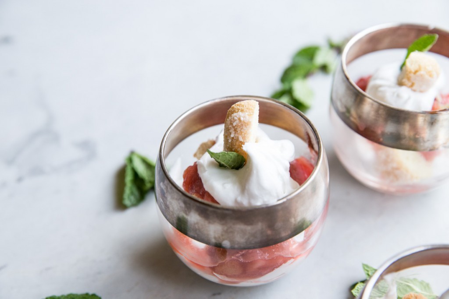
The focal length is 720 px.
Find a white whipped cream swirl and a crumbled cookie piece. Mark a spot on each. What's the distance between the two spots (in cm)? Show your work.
White whipped cream swirl: pixel (252, 175), depth ≈ 33.7 cm
Crumbled cookie piece: pixel (419, 72), depth ≈ 38.6 cm
Offset in the image plane ≈ 10.7 cm
Depth offset = 38.6 − 33.7 = 4.9 cm
Total distance = √(offset in the image plane² + depth offset²) = √(10.7² + 4.9²) = 11.8 cm
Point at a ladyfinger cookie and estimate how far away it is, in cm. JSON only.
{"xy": [240, 126], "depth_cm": 34.7}
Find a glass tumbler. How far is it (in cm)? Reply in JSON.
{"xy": [247, 226], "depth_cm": 32.3}
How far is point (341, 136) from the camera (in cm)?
40.7
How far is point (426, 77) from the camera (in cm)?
38.6
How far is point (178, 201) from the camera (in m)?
0.33
